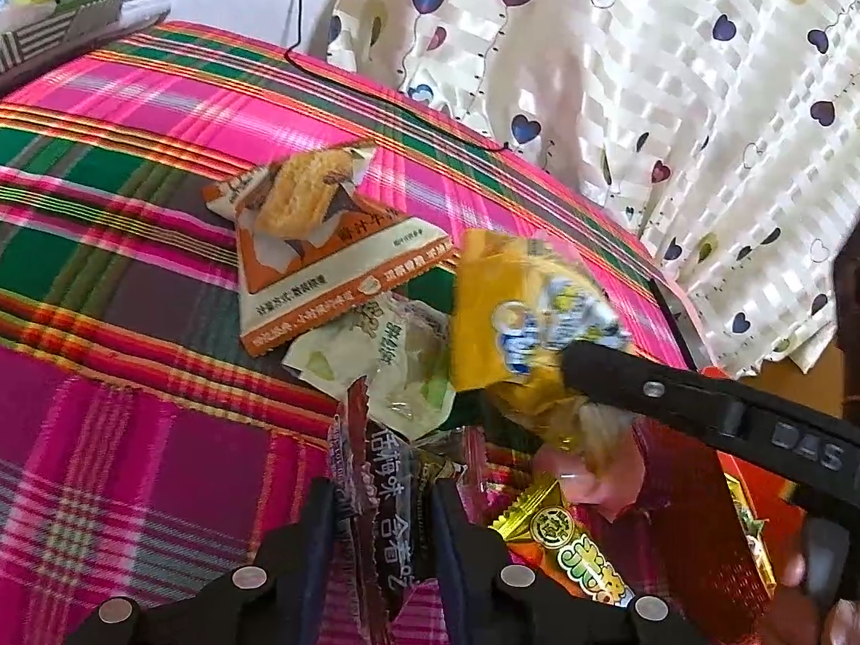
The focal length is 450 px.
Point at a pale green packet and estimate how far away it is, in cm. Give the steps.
Position in the image: (394, 341)
Endpoints: (328, 322), (454, 392)
Span in the image = sqrt((454 - 328)^2 + (392 - 322)^2) = 144 px
Actual span ≈ 5.7 cm
Distance from the camera = focal length * actual span / span in the image = 450 * 5.7 / 144 = 17.8 cm
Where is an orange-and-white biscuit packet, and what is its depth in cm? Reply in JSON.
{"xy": [321, 249], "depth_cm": 16.2}
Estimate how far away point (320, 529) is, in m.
0.095
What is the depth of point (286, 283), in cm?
16.4
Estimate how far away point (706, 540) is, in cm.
18.5
